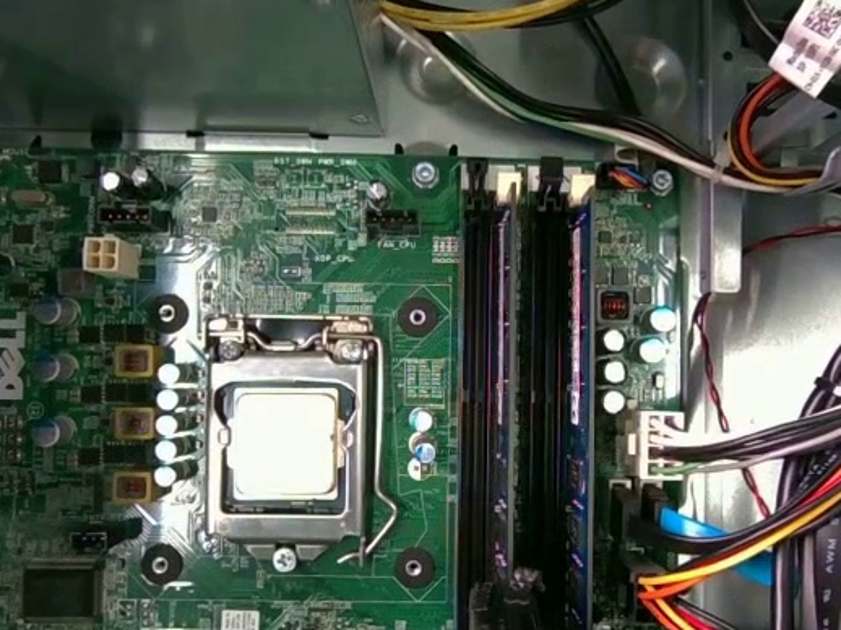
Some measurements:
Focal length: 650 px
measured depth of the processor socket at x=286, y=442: 7 inches
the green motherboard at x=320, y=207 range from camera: 8 inches
